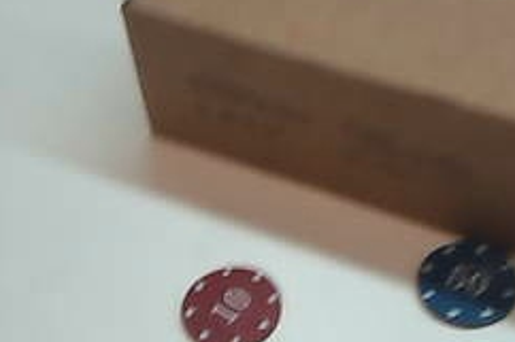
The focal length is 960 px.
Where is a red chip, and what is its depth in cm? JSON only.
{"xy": [233, 306], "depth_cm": 36.7}
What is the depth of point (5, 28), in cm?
47.8
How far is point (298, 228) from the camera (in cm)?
38.8
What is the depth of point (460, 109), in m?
0.329
